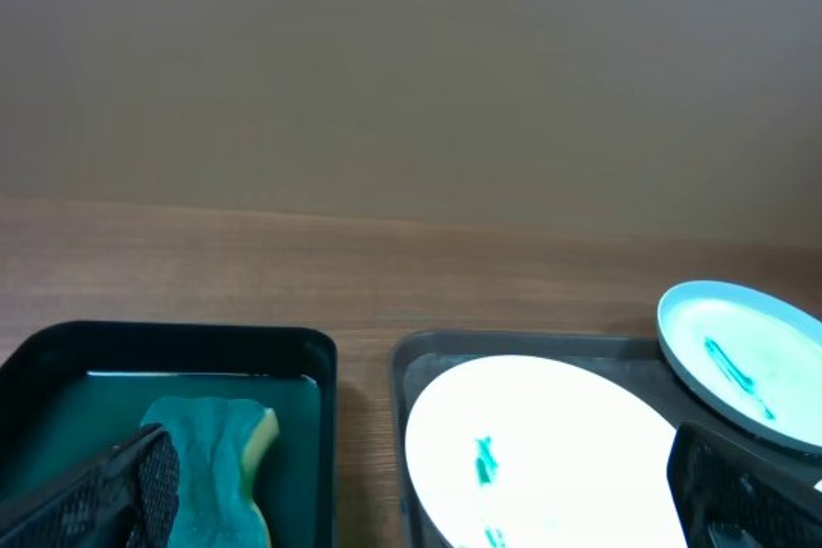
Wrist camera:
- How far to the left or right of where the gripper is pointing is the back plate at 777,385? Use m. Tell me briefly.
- Best guess: 0.292 meters right.
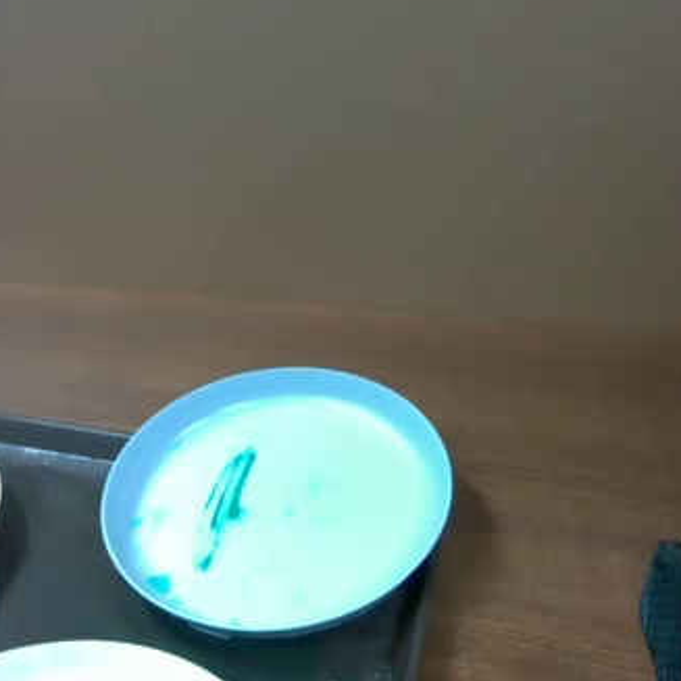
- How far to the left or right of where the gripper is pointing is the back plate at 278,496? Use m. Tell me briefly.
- Best guess: 0.024 meters left.
